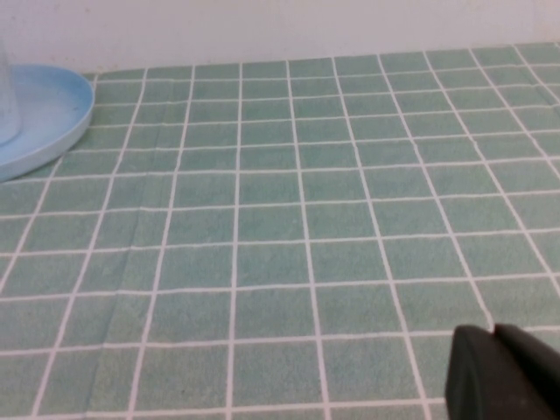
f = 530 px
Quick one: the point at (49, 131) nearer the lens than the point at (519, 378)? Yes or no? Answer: No.
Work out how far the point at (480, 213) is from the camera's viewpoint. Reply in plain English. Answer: Approximately 33.2 centimetres.
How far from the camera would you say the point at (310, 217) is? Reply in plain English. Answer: Depth: 33.5 centimetres.
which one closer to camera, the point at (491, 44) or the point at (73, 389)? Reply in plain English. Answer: The point at (73, 389), it seems.
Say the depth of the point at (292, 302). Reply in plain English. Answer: Roughly 28.6 centimetres.
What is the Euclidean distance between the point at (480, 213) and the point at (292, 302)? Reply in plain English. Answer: Roughly 13.7 centimetres.
